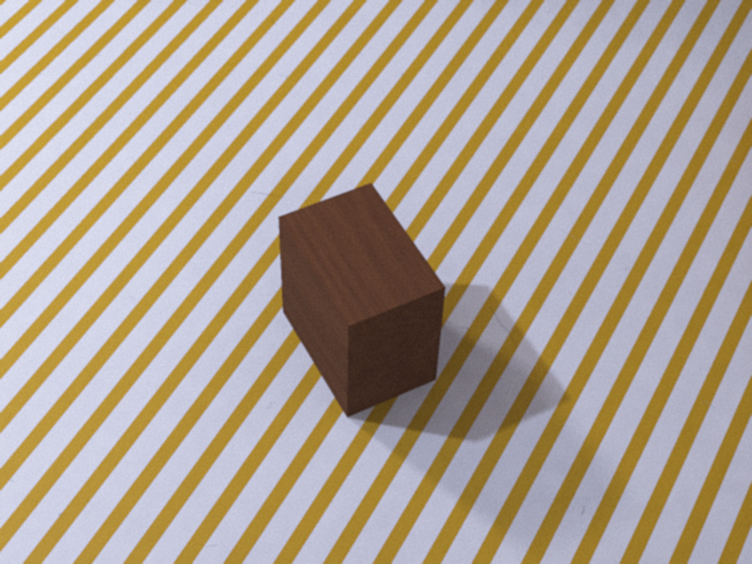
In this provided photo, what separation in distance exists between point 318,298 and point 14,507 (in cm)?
9.8

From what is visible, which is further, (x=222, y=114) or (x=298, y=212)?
(x=222, y=114)

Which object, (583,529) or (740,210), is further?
(740,210)

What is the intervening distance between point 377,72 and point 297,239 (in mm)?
124

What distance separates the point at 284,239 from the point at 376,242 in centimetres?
2.7

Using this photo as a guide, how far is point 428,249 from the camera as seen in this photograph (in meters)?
0.424

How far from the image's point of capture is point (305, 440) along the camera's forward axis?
1.243 feet

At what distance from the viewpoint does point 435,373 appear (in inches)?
15.36

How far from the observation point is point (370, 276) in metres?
0.362

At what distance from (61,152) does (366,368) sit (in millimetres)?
142

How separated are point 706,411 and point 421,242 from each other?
10.1 centimetres

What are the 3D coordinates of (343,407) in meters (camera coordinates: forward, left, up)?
(0.384, 0.009, -0.035)

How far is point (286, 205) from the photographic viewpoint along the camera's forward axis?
43.4 cm

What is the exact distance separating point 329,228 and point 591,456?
9.6cm

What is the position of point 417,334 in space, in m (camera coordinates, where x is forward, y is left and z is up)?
(0.370, -0.011, -0.014)

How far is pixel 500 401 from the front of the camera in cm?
38.9

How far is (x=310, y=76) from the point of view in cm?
47.3

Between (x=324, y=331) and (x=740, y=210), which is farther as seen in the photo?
(x=740, y=210)

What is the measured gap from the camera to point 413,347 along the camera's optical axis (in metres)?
0.374

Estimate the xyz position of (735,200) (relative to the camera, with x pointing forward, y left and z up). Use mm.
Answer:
(440, -116, 26)

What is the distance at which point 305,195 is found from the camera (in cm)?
43.7
